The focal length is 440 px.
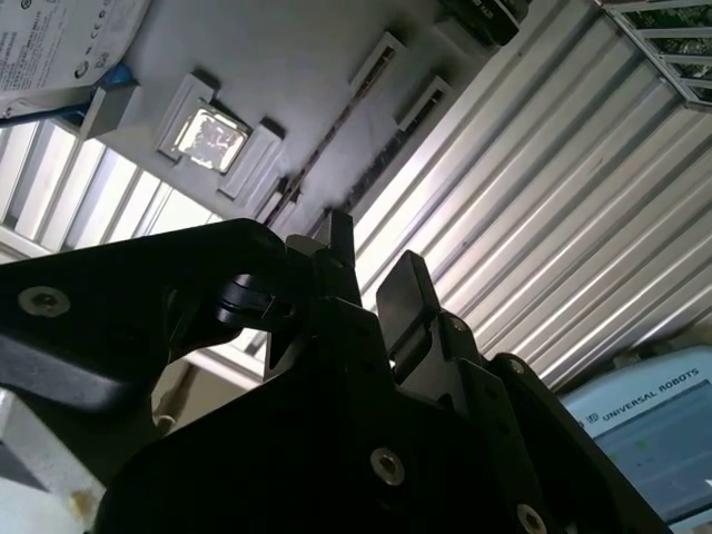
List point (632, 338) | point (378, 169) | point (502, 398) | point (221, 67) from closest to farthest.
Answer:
point (502, 398), point (221, 67), point (378, 169), point (632, 338)

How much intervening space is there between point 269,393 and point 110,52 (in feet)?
0.774

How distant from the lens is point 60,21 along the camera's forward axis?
18.2cm

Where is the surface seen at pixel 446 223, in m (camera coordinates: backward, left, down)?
(-0.313, -0.065, -0.031)

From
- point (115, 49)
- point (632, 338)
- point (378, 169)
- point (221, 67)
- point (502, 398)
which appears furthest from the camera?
point (632, 338)

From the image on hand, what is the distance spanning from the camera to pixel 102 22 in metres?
0.208

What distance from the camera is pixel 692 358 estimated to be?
0.334 m

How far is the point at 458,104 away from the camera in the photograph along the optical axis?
27.4 cm

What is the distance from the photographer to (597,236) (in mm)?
318

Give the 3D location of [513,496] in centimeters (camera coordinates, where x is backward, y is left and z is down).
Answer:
(-6.6, -2.4, 3.5)

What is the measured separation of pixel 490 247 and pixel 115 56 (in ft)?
0.868

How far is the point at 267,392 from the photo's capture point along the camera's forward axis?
0.250ft

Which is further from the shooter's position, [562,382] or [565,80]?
[562,382]

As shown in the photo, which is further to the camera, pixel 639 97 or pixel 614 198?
pixel 614 198

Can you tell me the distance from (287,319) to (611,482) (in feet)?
0.244

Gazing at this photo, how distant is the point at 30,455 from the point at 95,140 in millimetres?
277

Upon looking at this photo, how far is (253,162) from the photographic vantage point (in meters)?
0.277

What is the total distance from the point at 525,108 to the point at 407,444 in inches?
10.36

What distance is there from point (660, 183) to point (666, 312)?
0.114m

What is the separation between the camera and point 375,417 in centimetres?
6.9

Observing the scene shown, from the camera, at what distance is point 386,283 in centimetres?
15.5

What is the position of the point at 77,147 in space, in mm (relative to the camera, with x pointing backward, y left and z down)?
(-286, 182, -78)
